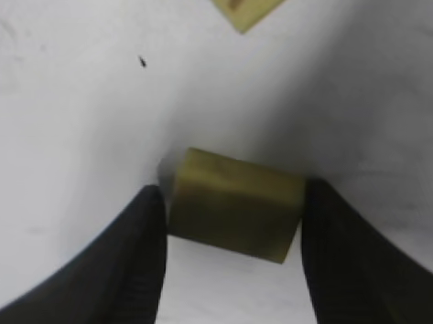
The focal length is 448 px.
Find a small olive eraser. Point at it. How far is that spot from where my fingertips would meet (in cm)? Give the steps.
Where the fingertips would meet: at (236, 220), depth: about 12.1 cm
Small olive eraser: at (235, 205), depth: about 11.3 cm
Ahead = object depth - fingertip depth = 11.3 - 12.1 = -0.8 cm
Right of the fingertips: about 0.0 cm
Down from the fingertips: about -0.5 cm
Straight-line distance = sqrt(ahead^2 + right^2 + down^2) = sqrt((-0.8)^2 + 0.0^2 + (-0.5)^2) = 0.9 cm
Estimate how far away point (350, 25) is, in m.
0.10
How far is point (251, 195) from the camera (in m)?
0.11
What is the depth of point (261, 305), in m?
0.14
